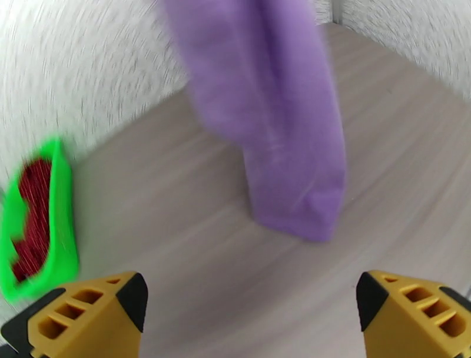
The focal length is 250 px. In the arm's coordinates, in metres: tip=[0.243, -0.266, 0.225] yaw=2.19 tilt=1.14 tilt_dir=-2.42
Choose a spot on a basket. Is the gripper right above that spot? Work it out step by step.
Basket: at (62, 235)
Going straight down, the gripper lands at: (279, 319)
Offset right in the image ≈ -0.352 m
Offset up in the image ≈ 0.095 m
Image right, in the arm's axes = (cos(yaw), sin(yaw)) = (cos(2.19), sin(2.19)) = (-0.580, 0.814)
Image up, in the arm's axes = (-sin(yaw), cos(yaw)) = (-0.814, -0.580)
Move = offset right × image right + offset up × image up = -0.352 × (-0.580, 0.814) + 0.095 × (-0.814, -0.580) = (0.127, -0.342) m
Goal = tip + move = (0.243, -0.266) + (0.127, -0.342) = (0.370, -0.608) m
Length of the move = √(0.127² + (-0.342)²) = 0.365 m
Lined up (within 0.02 m)? 0.365 ≥ 0.02, so no
